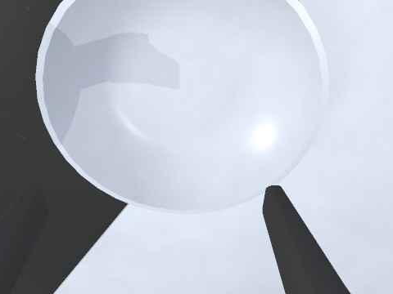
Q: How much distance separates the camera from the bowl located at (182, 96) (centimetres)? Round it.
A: ~18 cm.
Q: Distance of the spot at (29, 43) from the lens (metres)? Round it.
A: ~0.17 m.
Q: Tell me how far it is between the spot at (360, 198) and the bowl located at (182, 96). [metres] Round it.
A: ~0.14 m.
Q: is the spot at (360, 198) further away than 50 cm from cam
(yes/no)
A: No.
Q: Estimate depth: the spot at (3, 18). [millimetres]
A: ~161 mm.
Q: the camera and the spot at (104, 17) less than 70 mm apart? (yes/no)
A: No.
